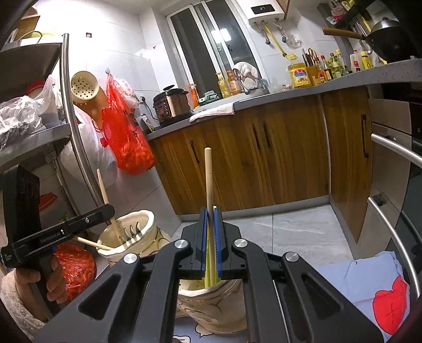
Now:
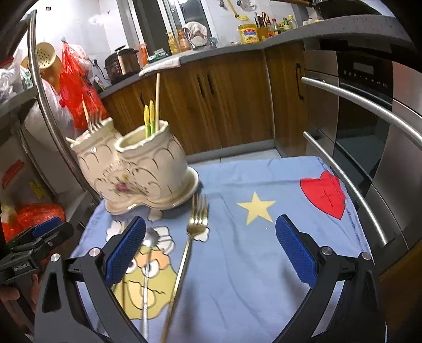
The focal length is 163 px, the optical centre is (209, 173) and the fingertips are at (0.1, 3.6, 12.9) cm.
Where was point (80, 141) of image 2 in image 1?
[118, 251]
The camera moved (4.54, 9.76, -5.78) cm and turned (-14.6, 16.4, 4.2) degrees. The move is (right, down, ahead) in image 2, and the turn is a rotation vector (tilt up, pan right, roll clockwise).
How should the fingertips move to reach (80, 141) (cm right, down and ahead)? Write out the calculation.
Match in image 1: (118, 251)
Lens distortion: too large to triangulate
Depth by eye ≈ 16.3 cm
Right of the camera ≈ -17.1 cm
Down from the camera ≈ -4.2 cm
Offset = (right, down, depth) − fingertips = (-17.1, -4.2, 16.3) − (0.1, 3.6, 12.9) = (-17.2, -7.8, 3.4) cm
Between the fingers? no
